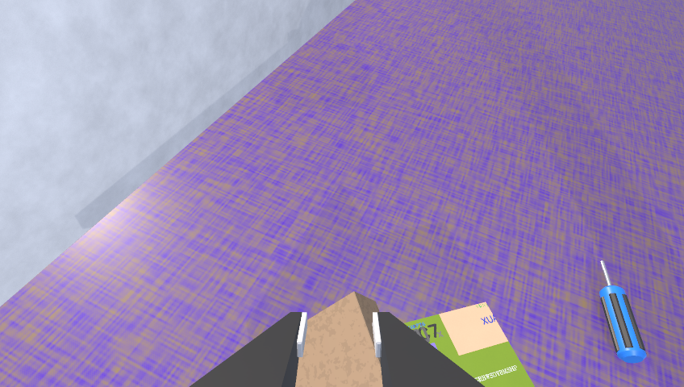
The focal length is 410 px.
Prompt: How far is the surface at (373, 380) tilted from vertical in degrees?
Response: 50

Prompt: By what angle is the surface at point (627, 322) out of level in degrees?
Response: 7

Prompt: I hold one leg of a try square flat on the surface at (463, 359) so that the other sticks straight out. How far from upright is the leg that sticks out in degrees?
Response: 0

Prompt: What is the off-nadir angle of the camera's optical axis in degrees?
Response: 43

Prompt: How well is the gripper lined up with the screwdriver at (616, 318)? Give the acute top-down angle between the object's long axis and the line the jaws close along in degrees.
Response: 80

